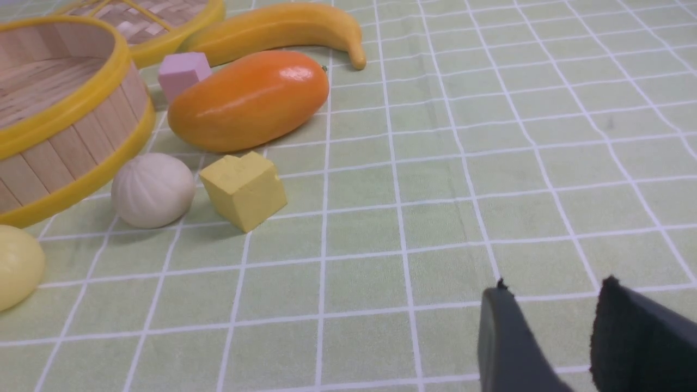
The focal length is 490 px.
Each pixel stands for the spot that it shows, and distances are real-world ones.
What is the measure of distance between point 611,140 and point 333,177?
0.19m

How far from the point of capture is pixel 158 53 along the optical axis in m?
0.50

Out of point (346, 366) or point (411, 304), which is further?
point (411, 304)

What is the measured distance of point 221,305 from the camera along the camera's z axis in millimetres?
273

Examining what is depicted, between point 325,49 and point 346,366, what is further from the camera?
point 325,49

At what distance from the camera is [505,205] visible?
0.992 feet

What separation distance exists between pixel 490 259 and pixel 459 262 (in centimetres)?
1.7

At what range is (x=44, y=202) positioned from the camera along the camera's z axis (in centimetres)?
34.0

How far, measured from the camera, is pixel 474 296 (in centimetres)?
25.8

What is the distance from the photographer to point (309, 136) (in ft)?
1.24

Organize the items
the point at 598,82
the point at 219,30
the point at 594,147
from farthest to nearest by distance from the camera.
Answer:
the point at 219,30
the point at 598,82
the point at 594,147

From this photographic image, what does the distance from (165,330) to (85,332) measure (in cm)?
4.6

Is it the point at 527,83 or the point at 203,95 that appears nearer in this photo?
the point at 203,95

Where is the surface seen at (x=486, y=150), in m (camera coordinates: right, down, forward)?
(0.088, -0.038, 0.342)

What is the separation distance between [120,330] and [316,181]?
0.487 feet

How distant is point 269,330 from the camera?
0.26 metres

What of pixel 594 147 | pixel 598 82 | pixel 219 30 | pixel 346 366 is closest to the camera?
pixel 346 366

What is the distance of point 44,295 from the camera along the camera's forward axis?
0.29 metres

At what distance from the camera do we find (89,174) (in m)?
0.35

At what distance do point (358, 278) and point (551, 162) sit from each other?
153 millimetres

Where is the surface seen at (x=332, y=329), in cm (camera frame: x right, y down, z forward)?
(-1.3, 6.4, 25.4)

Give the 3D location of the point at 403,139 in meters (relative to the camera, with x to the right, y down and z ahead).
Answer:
(0.033, -0.048, 0.362)

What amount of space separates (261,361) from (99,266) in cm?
13.2
